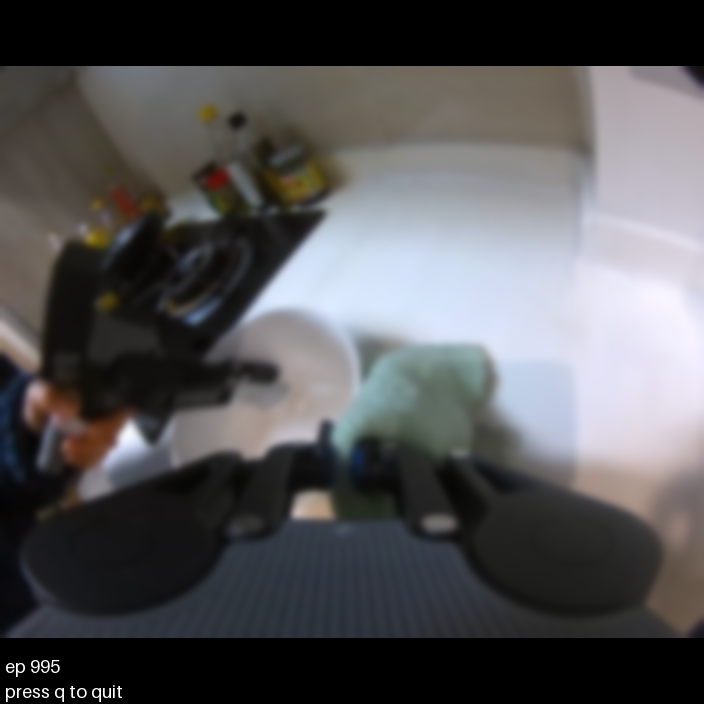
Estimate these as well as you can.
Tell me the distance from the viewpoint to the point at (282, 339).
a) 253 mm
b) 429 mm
a) 253 mm
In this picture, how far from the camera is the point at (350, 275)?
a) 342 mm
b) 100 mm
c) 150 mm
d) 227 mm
a) 342 mm
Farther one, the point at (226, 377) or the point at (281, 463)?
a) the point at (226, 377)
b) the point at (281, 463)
a) the point at (226, 377)
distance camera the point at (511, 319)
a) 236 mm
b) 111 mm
a) 236 mm
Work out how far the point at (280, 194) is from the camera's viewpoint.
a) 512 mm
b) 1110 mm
a) 512 mm
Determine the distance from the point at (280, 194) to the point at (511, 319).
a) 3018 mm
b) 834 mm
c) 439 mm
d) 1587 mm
c) 439 mm
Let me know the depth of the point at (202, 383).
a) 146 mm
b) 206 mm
b) 206 mm
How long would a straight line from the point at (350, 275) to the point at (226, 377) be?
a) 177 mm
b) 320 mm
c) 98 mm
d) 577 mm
a) 177 mm
